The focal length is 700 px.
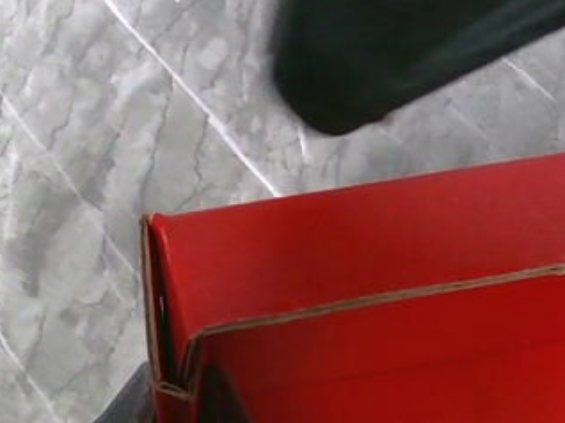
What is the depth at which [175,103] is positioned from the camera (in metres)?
0.19

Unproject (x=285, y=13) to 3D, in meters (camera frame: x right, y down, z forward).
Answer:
(0.000, -0.020, 0.073)

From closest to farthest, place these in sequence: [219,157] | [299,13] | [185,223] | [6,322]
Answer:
1. [299,13]
2. [185,223]
3. [6,322]
4. [219,157]

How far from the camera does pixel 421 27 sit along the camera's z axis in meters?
0.07

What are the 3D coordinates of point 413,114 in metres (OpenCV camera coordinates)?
(0.034, -0.025, 0.195)

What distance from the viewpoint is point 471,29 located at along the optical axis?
0.07m

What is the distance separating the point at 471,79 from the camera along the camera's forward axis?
7.93 inches

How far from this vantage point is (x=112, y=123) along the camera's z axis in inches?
7.19

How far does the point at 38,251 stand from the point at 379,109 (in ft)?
0.37

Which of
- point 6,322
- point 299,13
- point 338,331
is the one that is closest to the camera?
point 299,13

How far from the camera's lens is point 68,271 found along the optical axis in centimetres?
16.7

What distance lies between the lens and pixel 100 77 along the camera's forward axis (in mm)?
187

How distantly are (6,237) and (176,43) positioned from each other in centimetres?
7.0

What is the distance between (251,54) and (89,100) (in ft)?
0.15

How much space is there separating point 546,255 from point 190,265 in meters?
0.05

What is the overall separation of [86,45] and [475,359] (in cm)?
13.0

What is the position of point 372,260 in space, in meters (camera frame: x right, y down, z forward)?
(0.011, 0.006, 0.091)

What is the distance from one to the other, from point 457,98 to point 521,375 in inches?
2.99

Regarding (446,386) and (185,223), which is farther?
(446,386)

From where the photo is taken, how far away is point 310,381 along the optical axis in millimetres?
157

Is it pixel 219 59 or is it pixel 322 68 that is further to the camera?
pixel 219 59

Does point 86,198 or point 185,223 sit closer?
point 185,223

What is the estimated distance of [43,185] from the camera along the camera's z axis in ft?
0.57
